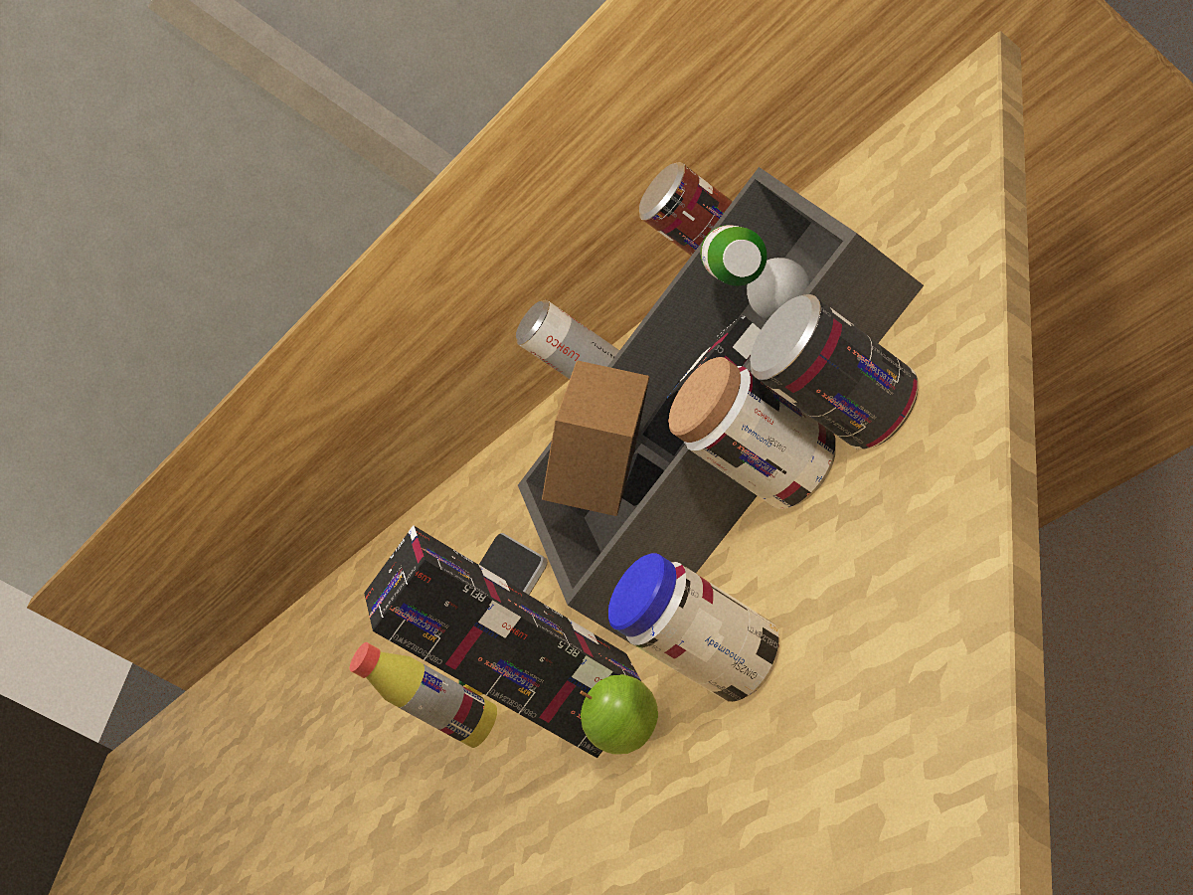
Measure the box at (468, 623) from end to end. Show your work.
Real span ≈ 18.4 cm
Edges: (380, 571), (580, 690)
Span in pixels = √((580 − 380)² + (690 − 571)²) = 233 px
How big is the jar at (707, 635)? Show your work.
Real span ≈ 12.8 cm
Edges: (619, 580), (770, 675)
Span in pixels = √((770 − 619)² + (675 − 580)²) = 178 px
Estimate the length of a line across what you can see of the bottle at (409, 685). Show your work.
Real span ≈ 14.7 cm
Edges: (354, 654), (490, 730)
Span in pixels = √((490 − 354)² + (730 − 654)²) = 156 px
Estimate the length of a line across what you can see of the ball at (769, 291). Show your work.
Real span ≈ 5.5 cm
Edges: (753, 308), (798, 263)
Span in pixels = √((798 − 753)² + (308 − 263)²) = 64 px
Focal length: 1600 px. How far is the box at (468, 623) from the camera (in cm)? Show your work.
Distance = focal length × real span / span in pixels = 1600 × 18.4 / 233 = 126.4 cm
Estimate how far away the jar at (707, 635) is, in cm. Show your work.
Distance = focal length × real span / span in pixels = 1600 × 12.8 / 178 = 115.1 cm
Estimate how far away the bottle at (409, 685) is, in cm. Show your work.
Distance = focal length × real span / span in pixels = 1600 × 14.7 / 156 = 150.8 cm
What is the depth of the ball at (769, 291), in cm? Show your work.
Distance = focal length × real span / span in pixels = 1600 × 5.5 / 64 = 137.5 cm
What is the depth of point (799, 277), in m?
1.394
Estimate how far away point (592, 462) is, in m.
1.380
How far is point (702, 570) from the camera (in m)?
1.325
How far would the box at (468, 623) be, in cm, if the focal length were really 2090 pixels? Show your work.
Distance = focal length × real span / span in pixels = 2090 × 18.4 / 233 = 165.0 cm
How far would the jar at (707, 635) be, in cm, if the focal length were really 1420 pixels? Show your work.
Distance = focal length × real span / span in pixels = 1420 × 12.8 / 178 = 102.1 cm
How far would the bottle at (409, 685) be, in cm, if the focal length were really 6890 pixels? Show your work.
Distance = focal length × real span / span in pixels = 6890 × 14.7 / 156 = 649.2 cm
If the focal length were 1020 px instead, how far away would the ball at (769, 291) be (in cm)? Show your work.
Distance = focal length × real span / span in pixels = 1020 × 5.5 / 64 = 87.7 cm
